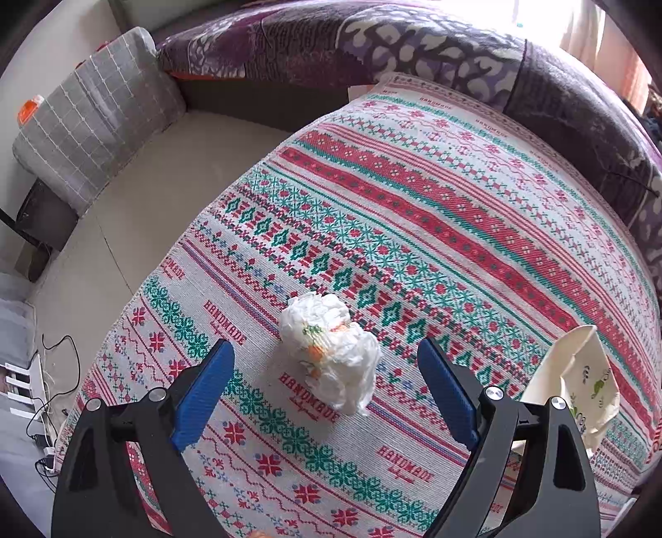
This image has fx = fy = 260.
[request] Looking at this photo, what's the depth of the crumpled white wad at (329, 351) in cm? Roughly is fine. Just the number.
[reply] 10
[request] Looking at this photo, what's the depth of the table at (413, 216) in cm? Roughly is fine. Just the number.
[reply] 16
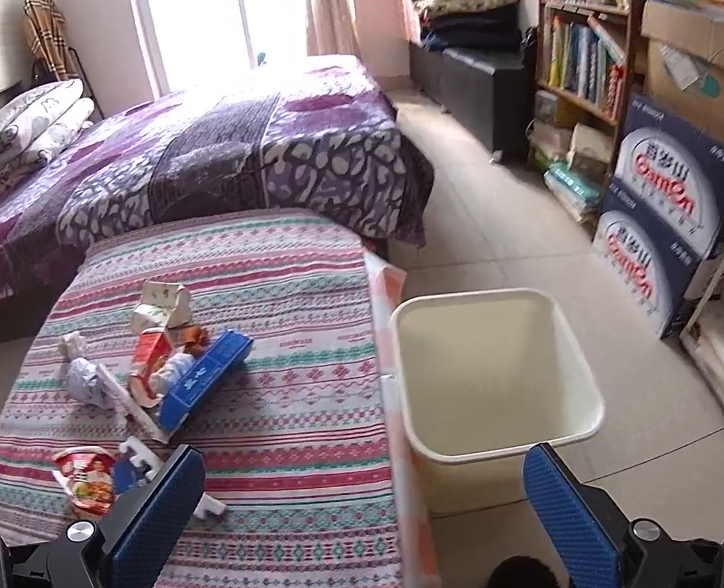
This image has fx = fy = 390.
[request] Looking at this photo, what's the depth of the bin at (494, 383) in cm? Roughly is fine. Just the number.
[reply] 59
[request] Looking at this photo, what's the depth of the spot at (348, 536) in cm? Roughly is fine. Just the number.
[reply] 29
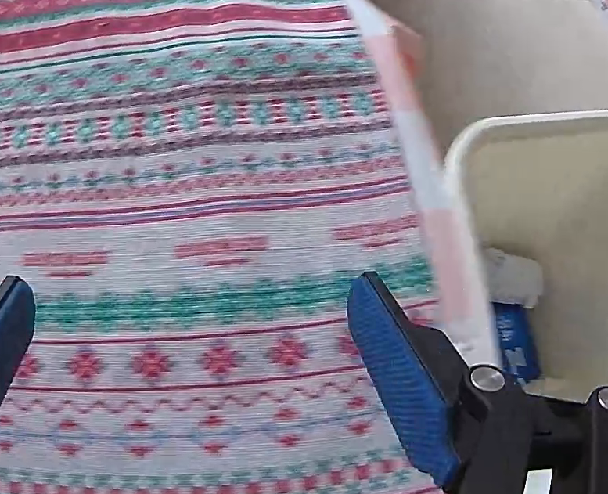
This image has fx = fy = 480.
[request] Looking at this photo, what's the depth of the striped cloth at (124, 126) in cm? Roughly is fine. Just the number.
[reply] 22
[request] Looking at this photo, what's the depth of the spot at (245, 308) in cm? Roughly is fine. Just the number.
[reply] 20
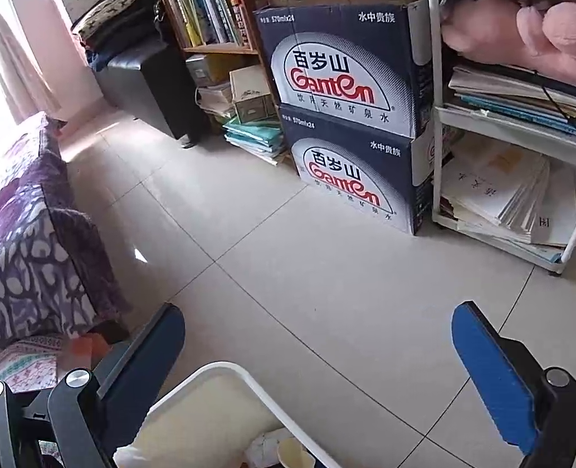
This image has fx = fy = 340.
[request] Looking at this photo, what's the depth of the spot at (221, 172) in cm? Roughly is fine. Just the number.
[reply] 105
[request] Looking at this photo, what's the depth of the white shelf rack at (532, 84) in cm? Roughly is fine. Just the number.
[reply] 36
